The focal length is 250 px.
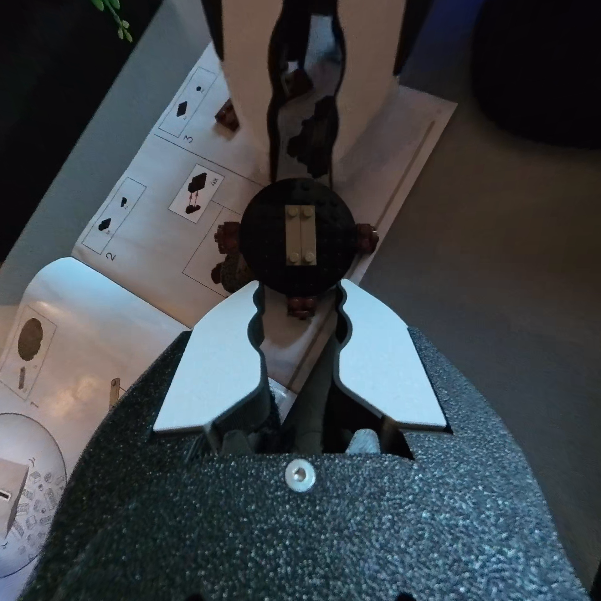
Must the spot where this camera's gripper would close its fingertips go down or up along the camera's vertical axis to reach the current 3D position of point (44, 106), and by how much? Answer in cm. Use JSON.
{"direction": "up", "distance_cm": 11.4}

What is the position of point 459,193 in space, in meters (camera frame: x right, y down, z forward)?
(0.093, -0.063, 0.148)

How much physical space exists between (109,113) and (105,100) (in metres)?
0.012

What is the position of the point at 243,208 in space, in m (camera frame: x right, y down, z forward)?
(-0.036, -0.059, 0.161)

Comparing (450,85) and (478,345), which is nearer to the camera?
(478,345)

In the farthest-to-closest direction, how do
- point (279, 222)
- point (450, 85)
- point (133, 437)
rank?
point (450, 85) > point (279, 222) > point (133, 437)

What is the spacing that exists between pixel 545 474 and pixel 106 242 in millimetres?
282

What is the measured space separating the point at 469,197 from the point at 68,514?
20.1 centimetres

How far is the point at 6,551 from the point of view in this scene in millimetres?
145

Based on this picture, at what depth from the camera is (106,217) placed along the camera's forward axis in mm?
171

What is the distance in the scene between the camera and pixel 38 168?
170 mm

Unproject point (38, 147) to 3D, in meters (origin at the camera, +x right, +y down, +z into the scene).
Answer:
(-0.172, -0.100, 0.165)

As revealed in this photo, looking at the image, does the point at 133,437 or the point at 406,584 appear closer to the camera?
the point at 406,584

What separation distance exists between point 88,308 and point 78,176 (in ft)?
0.331

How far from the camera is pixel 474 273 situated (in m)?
0.141

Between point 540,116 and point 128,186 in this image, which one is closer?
point 540,116

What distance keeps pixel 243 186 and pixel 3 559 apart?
26.0cm

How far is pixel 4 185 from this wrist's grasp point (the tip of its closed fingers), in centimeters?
19.8

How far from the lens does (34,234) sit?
175 millimetres

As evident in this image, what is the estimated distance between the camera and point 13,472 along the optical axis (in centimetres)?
15.2

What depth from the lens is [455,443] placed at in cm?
5.8

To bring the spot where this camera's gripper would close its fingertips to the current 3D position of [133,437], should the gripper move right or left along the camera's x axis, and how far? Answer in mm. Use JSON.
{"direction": "left", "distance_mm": 40}

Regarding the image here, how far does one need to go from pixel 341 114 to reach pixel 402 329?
0.338 ft

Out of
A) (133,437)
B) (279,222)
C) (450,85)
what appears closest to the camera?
(133,437)

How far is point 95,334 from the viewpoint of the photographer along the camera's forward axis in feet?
0.491

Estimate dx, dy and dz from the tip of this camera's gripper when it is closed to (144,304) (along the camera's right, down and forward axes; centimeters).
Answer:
(-9.7, 1.1, 1.3)

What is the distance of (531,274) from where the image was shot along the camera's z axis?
5.41 inches
